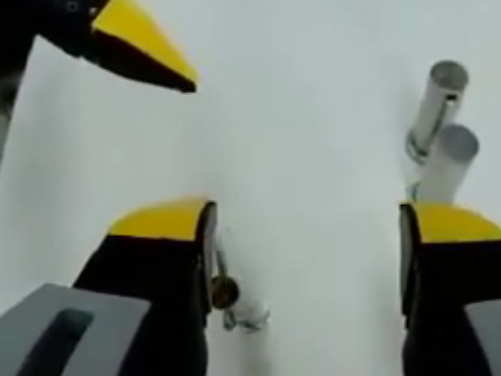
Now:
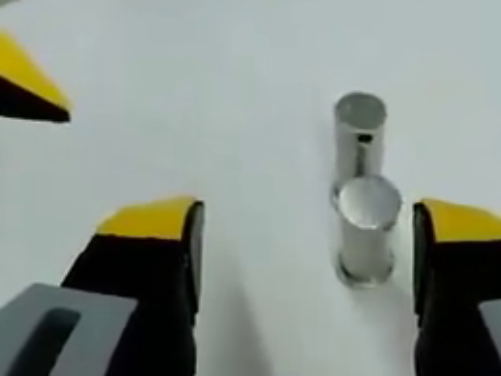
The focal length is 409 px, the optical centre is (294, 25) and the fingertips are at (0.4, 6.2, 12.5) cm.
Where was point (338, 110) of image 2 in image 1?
[432, 74]
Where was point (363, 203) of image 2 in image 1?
[451, 149]
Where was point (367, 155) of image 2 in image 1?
[447, 113]
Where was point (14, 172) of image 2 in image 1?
[102, 115]
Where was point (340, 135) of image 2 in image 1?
[430, 95]
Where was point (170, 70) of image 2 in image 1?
[261, 26]
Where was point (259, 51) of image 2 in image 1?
[343, 16]
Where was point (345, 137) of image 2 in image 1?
[435, 96]
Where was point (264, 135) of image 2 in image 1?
[349, 93]
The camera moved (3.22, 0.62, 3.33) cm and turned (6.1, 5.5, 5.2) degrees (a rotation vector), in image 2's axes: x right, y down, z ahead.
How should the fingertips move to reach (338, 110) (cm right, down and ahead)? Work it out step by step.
In image 1: (432, 74)
Lens distortion: too large to triangulate
Estimated depth ≈ 14.7 cm
Right of the camera = (x − centre x) × depth ÷ focal length = (338 − 294) × 14.7 ÷ 409 = 1.6 cm
Down from the camera = (y − centre y) × depth ÷ focal length = (110 − 25) × 14.7 ÷ 409 = 3.1 cm
Offset = (right, down, depth) − fingertips = (1.6, 3.1, 14.7) − (0.4, 6.2, 12.5) = (1.2, -3.1, 2.2) cm
Between the fingers? no
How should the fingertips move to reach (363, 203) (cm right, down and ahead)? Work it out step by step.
In image 1: (451, 149)
Lens distortion: too large to triangulate
Estimated depth ≈ 11.4 cm
Right of the camera ≈ 2.1 cm
Down from the camera ≈ 5.4 cm
Offset = (right, down, depth) − fingertips = (2.1, 5.4, 11.4) − (0.4, 6.2, 12.5) = (1.7, -0.8, -1.1) cm
Between the fingers? yes
